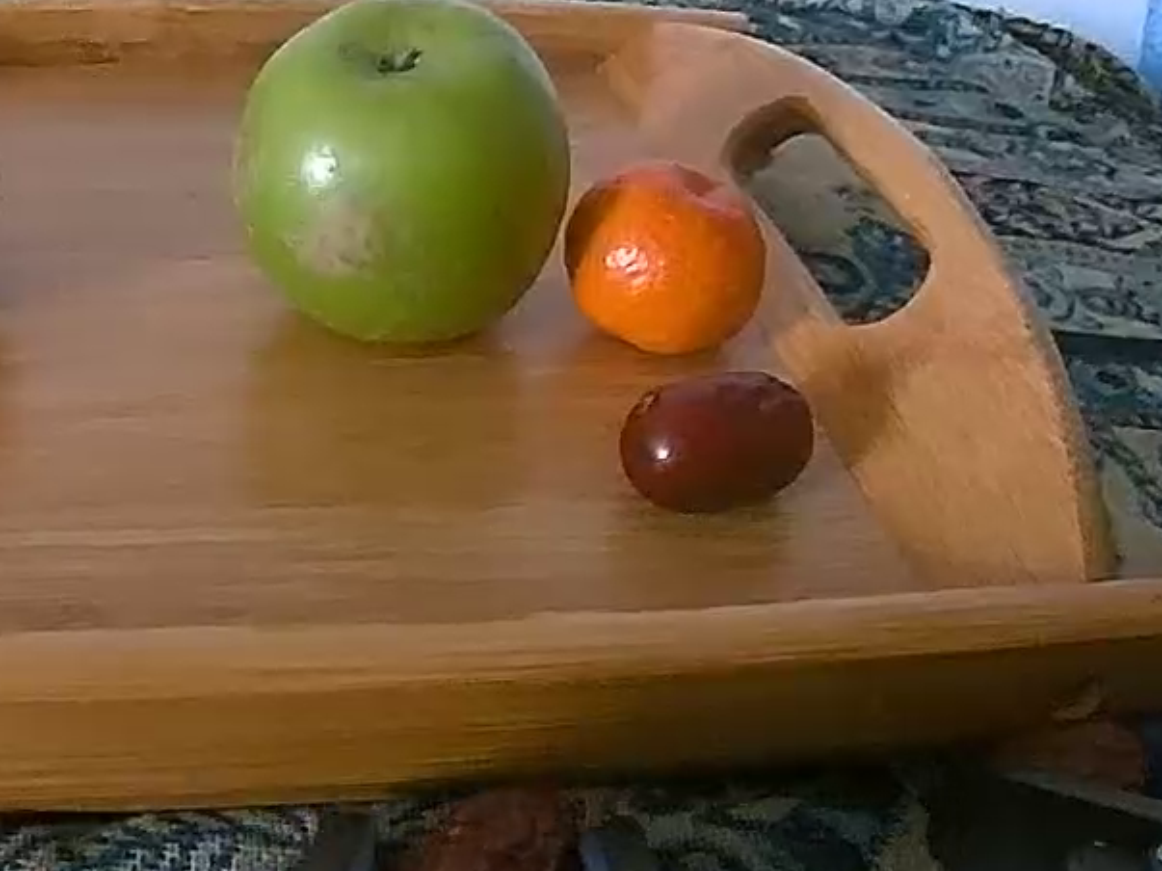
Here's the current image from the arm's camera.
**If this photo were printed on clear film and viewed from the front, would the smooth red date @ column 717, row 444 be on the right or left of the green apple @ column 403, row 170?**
Right.

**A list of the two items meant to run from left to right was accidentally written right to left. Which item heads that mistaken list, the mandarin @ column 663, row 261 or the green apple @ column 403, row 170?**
The mandarin.

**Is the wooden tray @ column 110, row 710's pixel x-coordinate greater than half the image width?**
No.

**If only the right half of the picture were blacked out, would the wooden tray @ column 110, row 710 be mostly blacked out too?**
No.

